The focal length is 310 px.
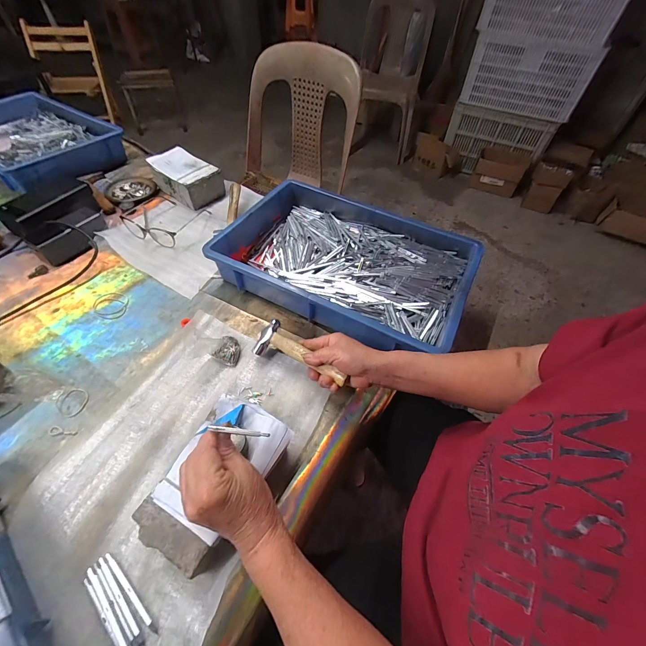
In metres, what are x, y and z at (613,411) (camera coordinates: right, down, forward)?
(0.185, 0.056, 0.195)

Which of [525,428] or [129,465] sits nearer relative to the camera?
[525,428]

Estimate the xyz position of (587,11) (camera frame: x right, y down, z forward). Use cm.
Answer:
(92.2, -109.0, 106.8)

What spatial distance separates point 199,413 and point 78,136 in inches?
32.63

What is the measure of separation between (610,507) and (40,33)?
2539 mm

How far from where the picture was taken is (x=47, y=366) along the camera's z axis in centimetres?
44.8

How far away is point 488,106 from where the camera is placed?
140.7cm

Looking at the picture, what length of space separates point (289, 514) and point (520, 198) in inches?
71.39

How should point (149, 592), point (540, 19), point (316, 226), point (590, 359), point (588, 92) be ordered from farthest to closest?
point (588, 92)
point (540, 19)
point (316, 226)
point (149, 592)
point (590, 359)

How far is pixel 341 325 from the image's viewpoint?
0.488 m

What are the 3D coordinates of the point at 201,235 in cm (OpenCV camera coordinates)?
(-25.5, -18.5, 64.3)

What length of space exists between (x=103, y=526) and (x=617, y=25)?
1942 mm

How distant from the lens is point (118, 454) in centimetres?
37.2

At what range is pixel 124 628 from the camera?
11.33 inches

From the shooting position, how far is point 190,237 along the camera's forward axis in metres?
0.641

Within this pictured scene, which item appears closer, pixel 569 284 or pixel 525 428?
pixel 525 428

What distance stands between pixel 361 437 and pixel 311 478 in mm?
151

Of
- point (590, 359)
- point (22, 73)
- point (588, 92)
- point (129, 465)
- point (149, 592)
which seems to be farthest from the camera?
point (22, 73)

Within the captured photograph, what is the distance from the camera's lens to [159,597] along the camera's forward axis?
0.306 m

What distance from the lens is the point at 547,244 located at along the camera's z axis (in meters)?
1.372

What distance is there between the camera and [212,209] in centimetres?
69.3

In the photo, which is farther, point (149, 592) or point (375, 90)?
point (375, 90)

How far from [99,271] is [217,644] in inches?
23.11
